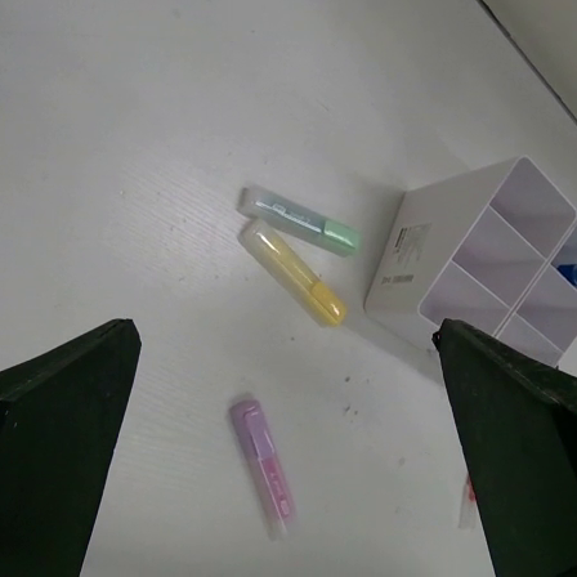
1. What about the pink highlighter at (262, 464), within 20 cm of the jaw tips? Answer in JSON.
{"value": false}
